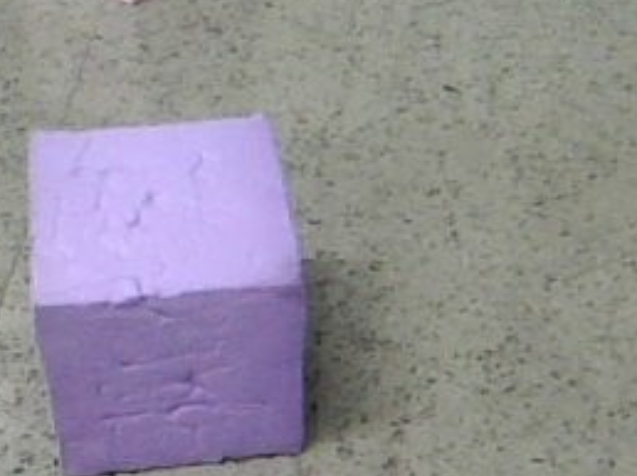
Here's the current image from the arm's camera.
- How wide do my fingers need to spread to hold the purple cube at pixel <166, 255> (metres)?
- 0.056 m
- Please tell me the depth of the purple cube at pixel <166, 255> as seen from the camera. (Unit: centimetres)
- 26.1 cm
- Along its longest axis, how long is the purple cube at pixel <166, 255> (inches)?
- 3.1 in
